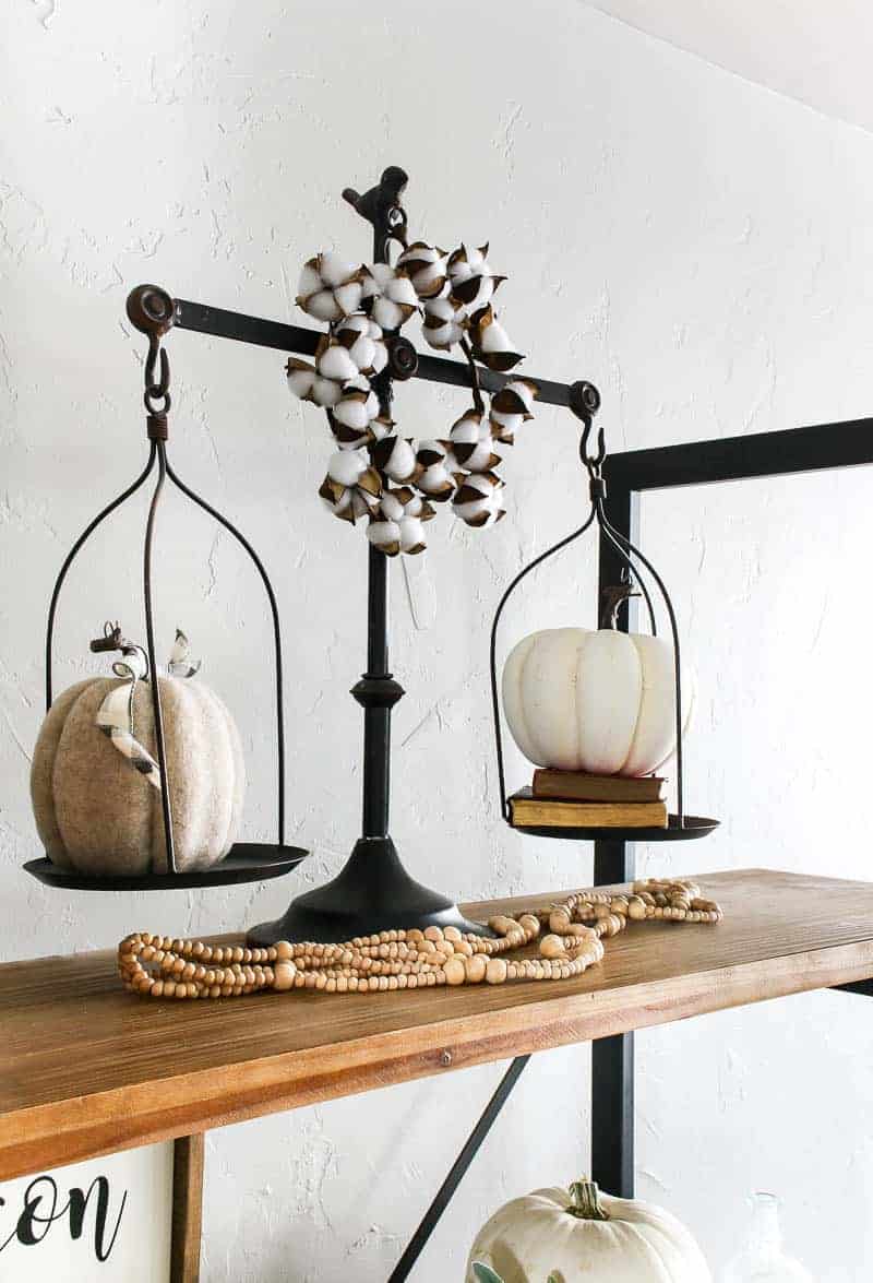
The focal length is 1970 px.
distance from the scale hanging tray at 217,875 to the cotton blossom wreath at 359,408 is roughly 0.4 m
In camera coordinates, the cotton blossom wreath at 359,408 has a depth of 1.6 m.
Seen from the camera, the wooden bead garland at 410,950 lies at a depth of 1.5 m.
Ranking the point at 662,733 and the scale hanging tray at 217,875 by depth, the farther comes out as the point at 662,733.
